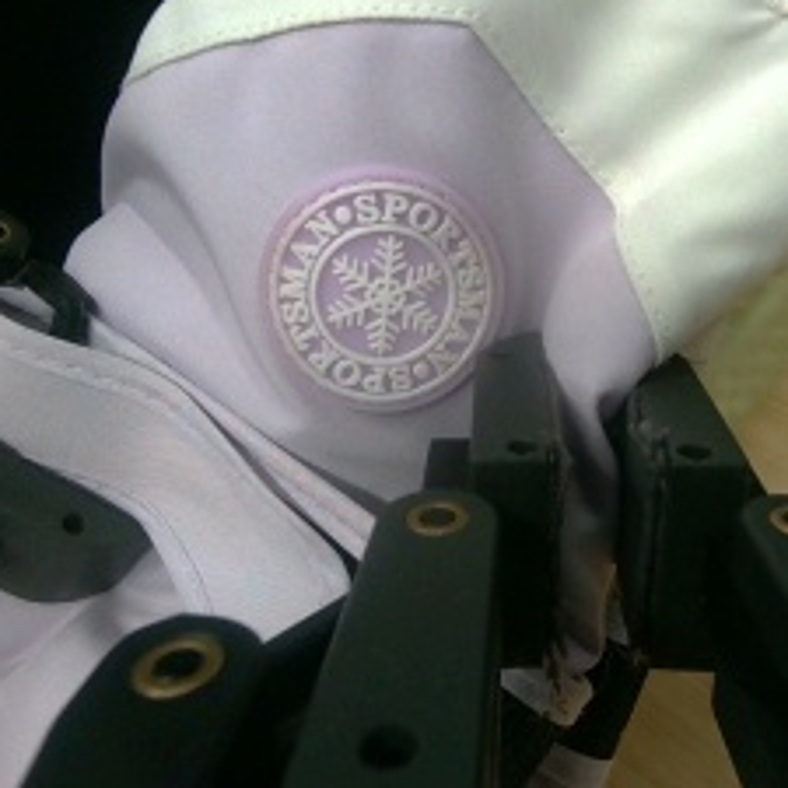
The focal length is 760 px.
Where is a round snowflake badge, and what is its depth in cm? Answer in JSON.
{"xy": [383, 285], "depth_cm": 9.0}
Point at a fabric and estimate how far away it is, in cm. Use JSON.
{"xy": [586, 474], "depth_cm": 9.4}
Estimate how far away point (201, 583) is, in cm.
9.3
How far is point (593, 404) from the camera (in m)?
0.093
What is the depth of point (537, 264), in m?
0.091
